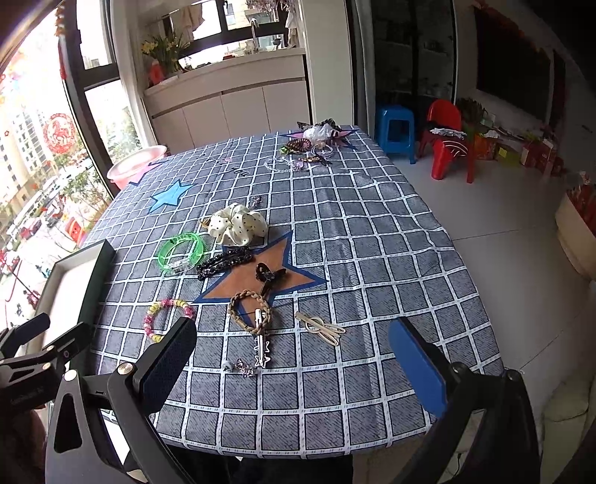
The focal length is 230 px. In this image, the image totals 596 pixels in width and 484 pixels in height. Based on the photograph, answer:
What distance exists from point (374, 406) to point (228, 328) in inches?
6.83

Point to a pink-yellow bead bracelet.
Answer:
(168, 317)

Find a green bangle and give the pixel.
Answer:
(181, 251)

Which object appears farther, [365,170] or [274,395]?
[365,170]

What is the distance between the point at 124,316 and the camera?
0.260 metres

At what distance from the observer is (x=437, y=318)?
0.703ft

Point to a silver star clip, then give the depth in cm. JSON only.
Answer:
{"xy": [262, 343], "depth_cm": 21.9}

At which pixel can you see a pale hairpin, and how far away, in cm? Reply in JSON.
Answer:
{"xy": [320, 328], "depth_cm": 22.8}

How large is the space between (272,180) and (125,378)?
0.422 meters

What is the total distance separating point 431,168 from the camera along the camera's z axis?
1.465 meters

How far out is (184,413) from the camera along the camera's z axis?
0.574 feet

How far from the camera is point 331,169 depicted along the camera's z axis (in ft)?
1.410

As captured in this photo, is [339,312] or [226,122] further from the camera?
[226,122]

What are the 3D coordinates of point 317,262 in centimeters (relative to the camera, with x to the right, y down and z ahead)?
(3.2, 1.0, 28.8)

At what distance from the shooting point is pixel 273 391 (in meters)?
0.192

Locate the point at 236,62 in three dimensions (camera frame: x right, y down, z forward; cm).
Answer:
(-35.0, -121.0, 103.3)

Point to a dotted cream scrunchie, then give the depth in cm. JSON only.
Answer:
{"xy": [237, 224], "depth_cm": 29.1}

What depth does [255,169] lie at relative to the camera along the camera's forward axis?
0.480 m

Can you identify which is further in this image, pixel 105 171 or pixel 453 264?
pixel 105 171

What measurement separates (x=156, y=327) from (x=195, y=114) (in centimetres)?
156.2

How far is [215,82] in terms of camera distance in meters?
1.119

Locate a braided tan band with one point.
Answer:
(250, 310)

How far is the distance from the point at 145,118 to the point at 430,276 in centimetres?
179.0
